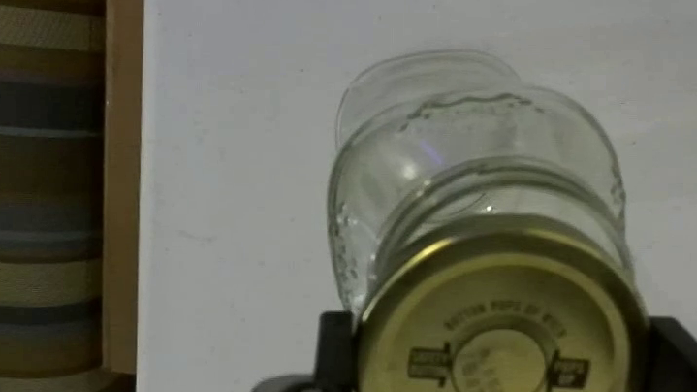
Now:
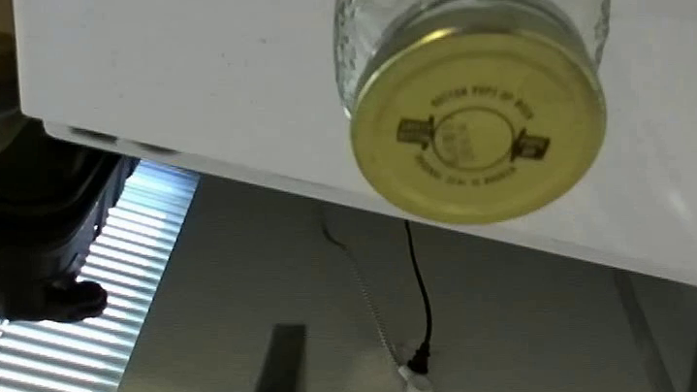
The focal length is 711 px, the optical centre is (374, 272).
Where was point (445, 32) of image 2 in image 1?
moved
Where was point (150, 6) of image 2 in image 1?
[273, 333]
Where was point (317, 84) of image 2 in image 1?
hidden
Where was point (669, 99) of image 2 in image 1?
out of view
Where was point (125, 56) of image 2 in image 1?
[246, 383]
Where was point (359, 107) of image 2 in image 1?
moved
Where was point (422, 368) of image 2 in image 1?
out of view
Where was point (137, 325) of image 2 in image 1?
out of view
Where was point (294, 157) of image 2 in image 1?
out of view
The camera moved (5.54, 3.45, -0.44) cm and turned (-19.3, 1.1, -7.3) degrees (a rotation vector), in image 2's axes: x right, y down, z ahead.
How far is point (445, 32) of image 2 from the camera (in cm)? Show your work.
Match in image 1: it moved, so can't triangulate
Estimated depth ≈ 16.4 cm
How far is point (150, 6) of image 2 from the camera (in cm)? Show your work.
Match in image 1: (273, 333)
Lens distortion: small
Without the rotation = (273, 333) rotated by (19.3, -1.1, 7.3) degrees = (264, 75)
Shift in x = 264 - 150 = 114 px
Pixels from centre = 264 - 374 = -110 px
Depth = (focal length * move right - pixels from centre * move ahead) / shift = (711 * 5.54 - (-110) * (-0.44)) / 114 = (3938.94 - 48.4) / 114 = 3890.54 / 114 = 34.1 cm
